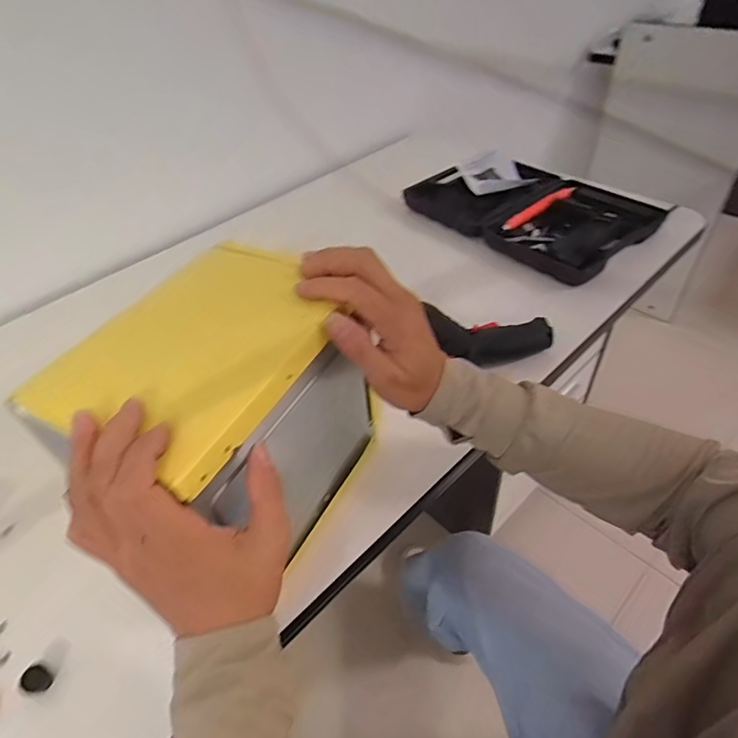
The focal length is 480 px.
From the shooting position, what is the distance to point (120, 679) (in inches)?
14.02

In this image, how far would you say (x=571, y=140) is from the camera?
0.856 metres

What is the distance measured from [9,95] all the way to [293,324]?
552 mm

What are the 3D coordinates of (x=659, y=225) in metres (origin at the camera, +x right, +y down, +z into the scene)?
(0.397, -0.196, 0.661)

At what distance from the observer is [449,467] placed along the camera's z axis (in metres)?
0.423

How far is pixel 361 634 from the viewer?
3.421 feet

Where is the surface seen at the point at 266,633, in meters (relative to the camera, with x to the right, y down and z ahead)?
(-0.058, 0.151, 0.277)

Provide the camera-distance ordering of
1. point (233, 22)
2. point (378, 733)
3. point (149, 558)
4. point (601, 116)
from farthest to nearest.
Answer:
point (378, 733) > point (601, 116) > point (233, 22) > point (149, 558)

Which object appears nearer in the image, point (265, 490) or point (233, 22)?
point (265, 490)

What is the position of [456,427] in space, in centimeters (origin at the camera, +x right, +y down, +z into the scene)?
(6.6, 4.5, 36.9)

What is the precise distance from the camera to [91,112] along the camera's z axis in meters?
0.603

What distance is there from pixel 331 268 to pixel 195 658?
0.826 ft

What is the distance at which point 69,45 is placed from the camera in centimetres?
57.0

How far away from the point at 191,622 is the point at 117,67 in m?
0.625

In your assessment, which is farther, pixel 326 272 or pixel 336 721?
pixel 336 721

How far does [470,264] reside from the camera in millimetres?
706

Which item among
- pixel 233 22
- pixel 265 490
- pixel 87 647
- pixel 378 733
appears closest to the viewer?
pixel 265 490

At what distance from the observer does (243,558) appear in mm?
265

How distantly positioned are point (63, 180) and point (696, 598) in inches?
31.78

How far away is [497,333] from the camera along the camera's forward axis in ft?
1.751

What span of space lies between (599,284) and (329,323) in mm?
455

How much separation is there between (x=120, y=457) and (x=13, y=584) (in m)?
0.278

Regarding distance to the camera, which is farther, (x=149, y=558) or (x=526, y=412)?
(x=526, y=412)
